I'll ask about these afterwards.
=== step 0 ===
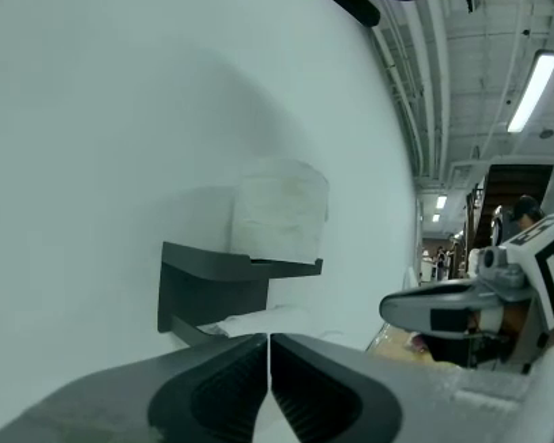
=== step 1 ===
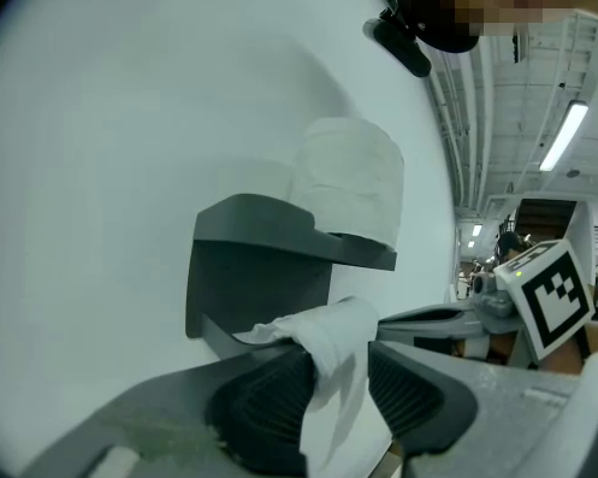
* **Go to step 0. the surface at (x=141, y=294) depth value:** 6.6 in
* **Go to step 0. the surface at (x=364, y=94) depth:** 32.1 in
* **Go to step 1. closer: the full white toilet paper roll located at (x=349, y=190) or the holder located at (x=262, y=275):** the full white toilet paper roll
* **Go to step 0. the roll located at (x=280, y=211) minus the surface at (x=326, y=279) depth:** -11.6 in
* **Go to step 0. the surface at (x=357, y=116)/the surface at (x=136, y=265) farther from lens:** the surface at (x=357, y=116)
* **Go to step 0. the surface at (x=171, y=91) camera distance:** 7.3 in
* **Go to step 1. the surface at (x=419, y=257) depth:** 23.9 in
